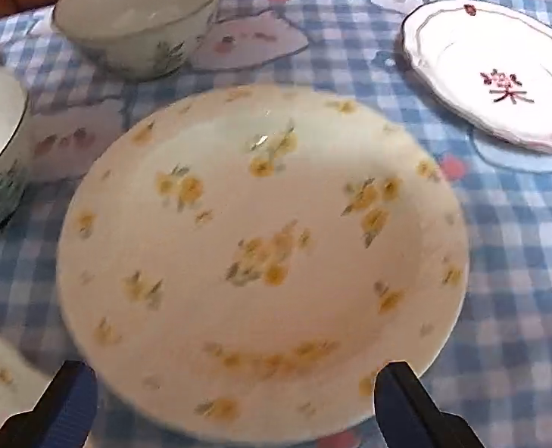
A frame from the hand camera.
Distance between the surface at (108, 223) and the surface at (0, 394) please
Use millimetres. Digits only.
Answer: 105
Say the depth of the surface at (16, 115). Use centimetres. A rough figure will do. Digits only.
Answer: 24
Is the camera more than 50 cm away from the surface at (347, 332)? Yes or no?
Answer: No
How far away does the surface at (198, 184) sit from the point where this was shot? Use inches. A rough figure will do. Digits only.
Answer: 11
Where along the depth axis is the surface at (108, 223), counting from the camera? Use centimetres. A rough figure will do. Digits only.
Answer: 23
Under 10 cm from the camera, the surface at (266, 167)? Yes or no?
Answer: No
